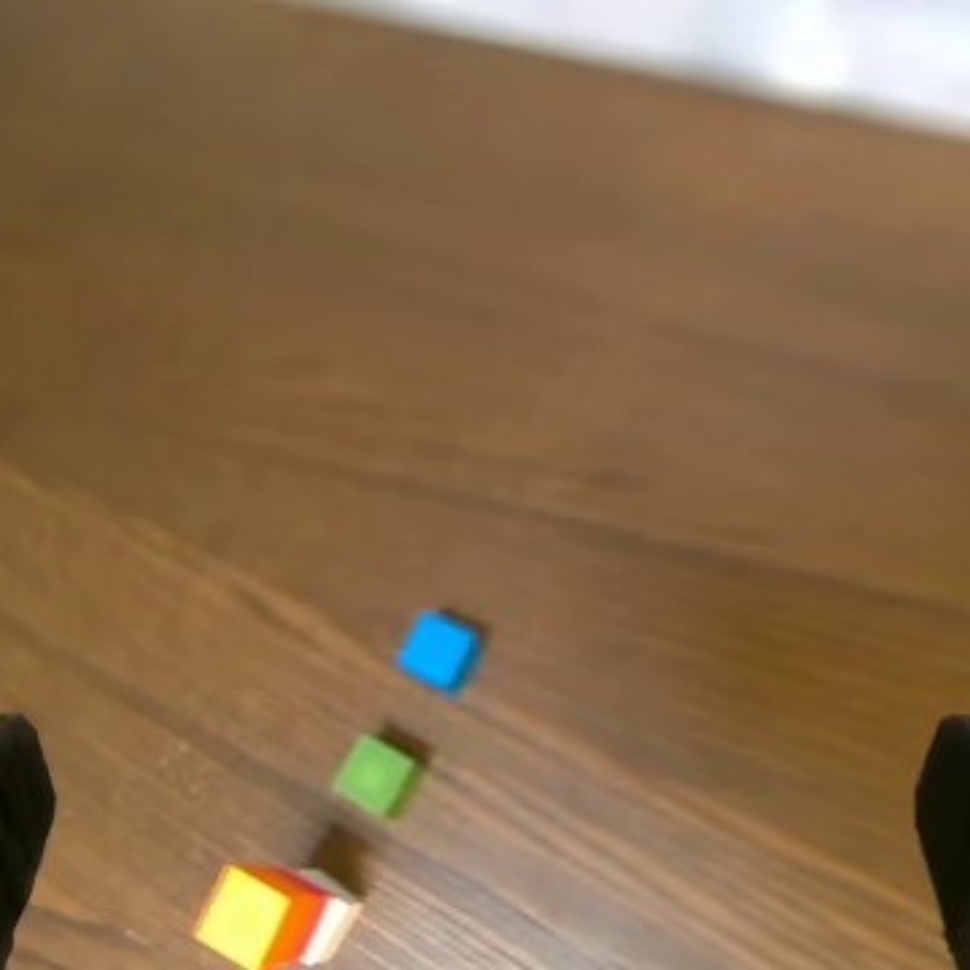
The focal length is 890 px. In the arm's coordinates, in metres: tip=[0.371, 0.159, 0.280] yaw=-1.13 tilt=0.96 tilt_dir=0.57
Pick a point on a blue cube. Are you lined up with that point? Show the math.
Blue cube: pixel (435, 648)
Where the gripper would land if lowered vertically: (595, 882)
Gap right in the picture ~ -0.064 m
Gap up in the picture ~ 0.091 m
Picture right, in the arm's axes = (cos(yaw), sin(yaw)) = (cos(-1.13), sin(-1.13)) = (0.427, -0.904)
Picture up, in the arm's axes = (-sin(yaw), cos(yaw)) = (0.904, 0.427)
Move = gap right * picture right + gap up * picture up = -0.064 * (0.427, -0.904) + 0.091 * (0.904, 0.427) = (0.055, 0.097) m
New position = tip + move = (0.371, 0.159) + (0.055, 0.097) = (0.426, 0.256) m
Length of the move = sqrt(0.055**2 + 0.097**2) = 0.112 m
Lined up (within 0.02 m)? 0.112 >= 0.02, so no
